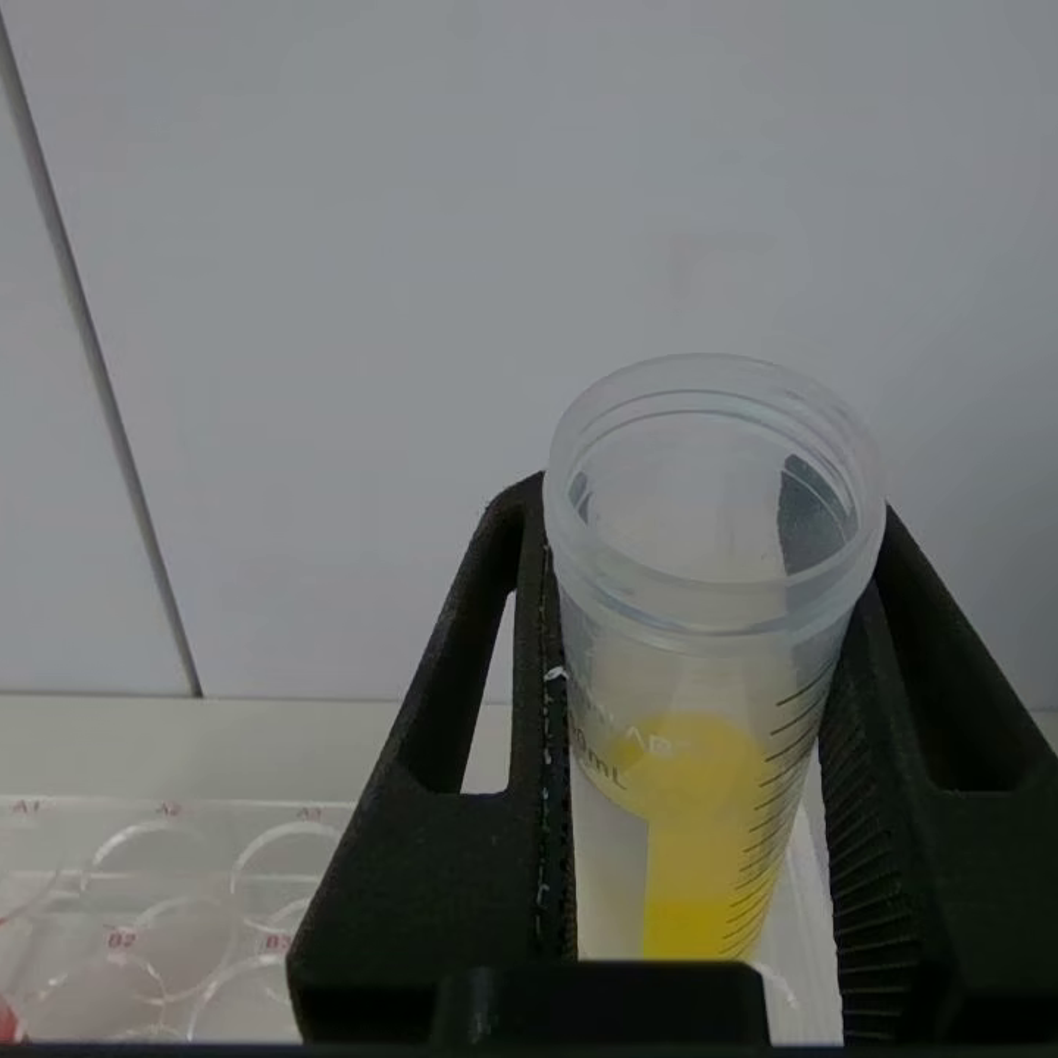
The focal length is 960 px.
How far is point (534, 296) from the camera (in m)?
0.28
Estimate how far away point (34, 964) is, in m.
0.28
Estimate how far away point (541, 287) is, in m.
0.28
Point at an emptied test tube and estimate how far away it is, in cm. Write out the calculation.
Pixel: (672, 703)
Edge pixels: (565, 657), (836, 657)
Apparent size = 836 - 565 = 271 px
Actual size ≈ 2.9 cm
Distance = focal length × actual size / apparent size = 960 × 2.9 / 271 = 10.3 cm
